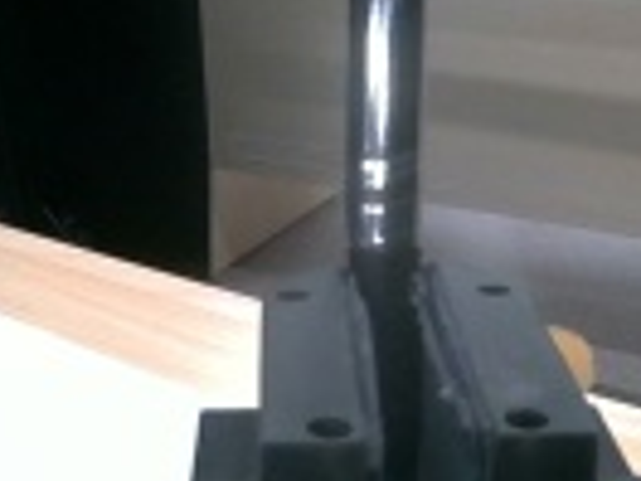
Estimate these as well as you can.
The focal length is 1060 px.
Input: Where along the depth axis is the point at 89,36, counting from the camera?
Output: 1.41m
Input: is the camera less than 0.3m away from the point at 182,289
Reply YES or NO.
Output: NO
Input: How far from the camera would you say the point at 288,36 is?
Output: 1.67m
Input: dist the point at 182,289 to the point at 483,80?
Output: 1.06m
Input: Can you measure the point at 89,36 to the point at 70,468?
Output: 1.13m
